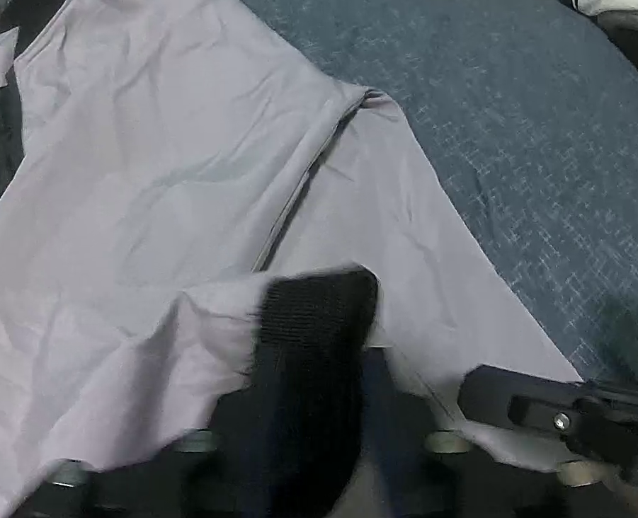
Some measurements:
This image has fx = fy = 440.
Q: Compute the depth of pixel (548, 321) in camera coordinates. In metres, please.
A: 0.253 m
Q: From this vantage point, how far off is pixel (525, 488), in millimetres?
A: 65 mm
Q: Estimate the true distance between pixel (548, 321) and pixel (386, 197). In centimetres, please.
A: 13.3 cm
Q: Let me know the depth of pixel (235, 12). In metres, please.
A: 0.310 m
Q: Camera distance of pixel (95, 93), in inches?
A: 9.8 in
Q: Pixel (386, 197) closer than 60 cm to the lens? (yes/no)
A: Yes
